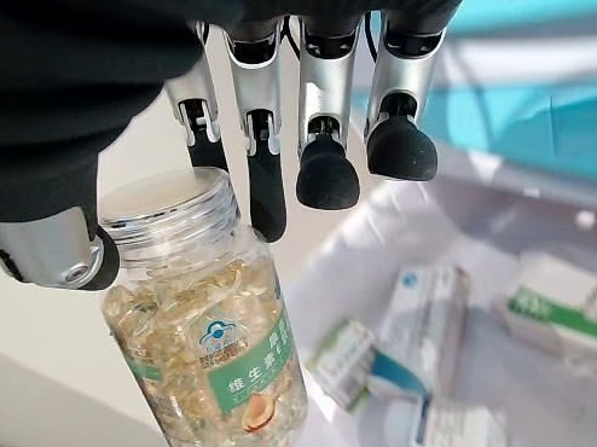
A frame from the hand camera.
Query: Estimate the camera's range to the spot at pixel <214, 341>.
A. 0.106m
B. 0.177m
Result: A. 0.106m
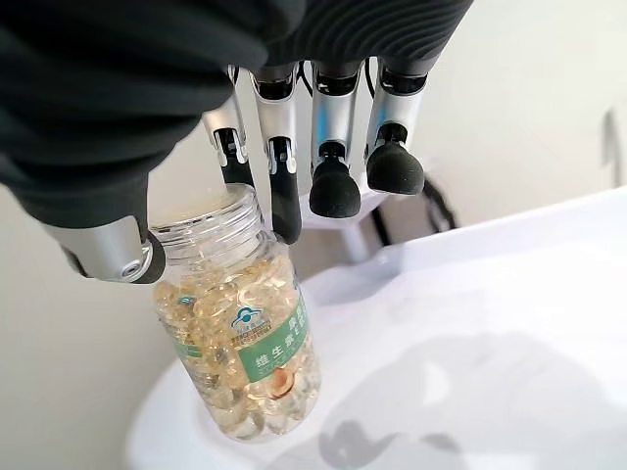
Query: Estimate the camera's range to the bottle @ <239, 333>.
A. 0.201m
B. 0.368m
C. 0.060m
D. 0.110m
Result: D. 0.110m
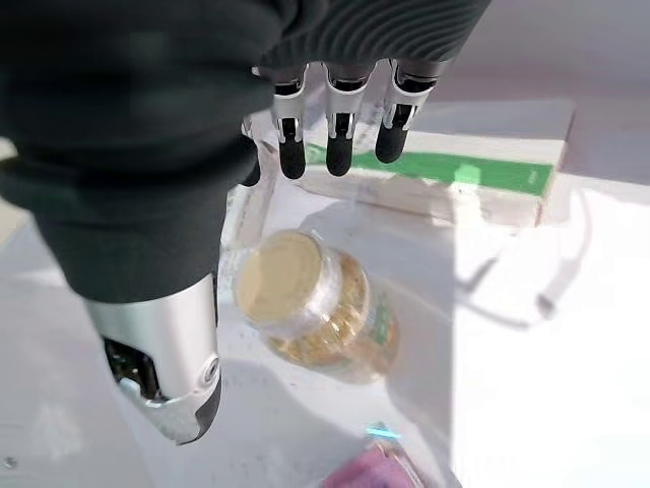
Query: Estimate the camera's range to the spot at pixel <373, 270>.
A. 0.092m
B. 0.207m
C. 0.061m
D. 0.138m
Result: B. 0.207m
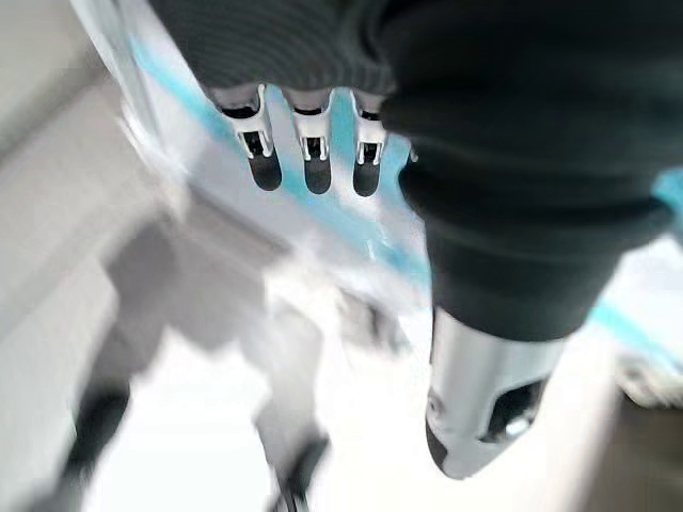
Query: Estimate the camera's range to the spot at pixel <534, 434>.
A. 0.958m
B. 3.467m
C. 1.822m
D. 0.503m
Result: A. 0.958m
